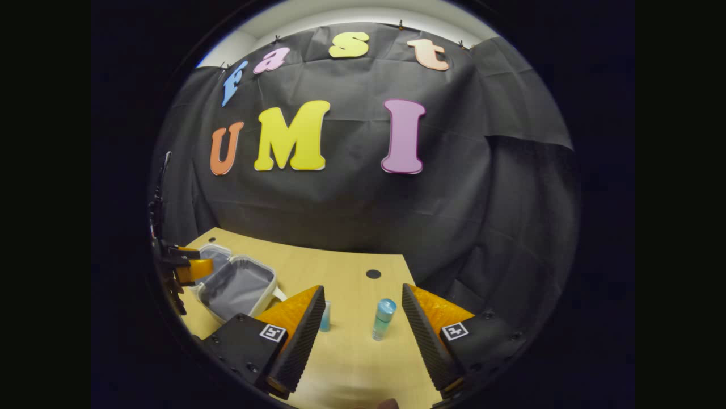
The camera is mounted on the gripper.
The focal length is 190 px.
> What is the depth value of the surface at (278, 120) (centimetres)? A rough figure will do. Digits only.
62
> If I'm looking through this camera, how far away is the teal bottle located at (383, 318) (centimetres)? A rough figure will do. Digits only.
27
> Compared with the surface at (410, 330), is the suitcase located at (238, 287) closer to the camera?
Nope
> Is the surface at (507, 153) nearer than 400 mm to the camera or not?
Nope
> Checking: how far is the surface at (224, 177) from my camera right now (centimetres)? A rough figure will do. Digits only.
70
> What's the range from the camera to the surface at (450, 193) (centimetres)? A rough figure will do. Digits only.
73
